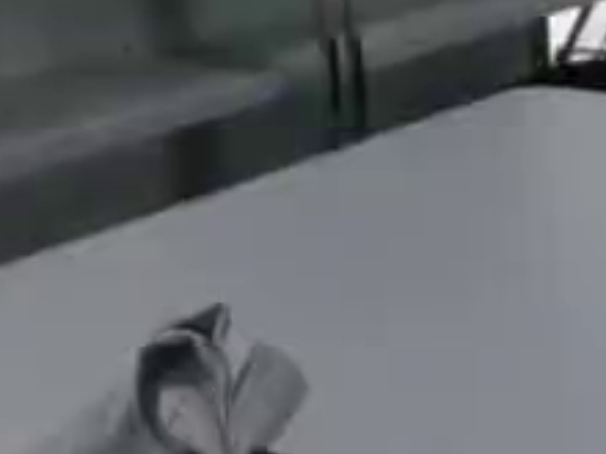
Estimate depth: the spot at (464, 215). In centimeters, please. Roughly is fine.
Close to 59 cm.
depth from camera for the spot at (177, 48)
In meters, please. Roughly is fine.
Approximately 1.60 m.
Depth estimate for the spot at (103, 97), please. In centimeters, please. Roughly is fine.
The camera is 130 cm from the spot at (103, 97).
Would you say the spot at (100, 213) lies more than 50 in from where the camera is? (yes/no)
yes
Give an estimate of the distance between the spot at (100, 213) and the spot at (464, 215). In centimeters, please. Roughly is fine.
About 109 cm.
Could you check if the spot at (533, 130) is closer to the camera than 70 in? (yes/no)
yes
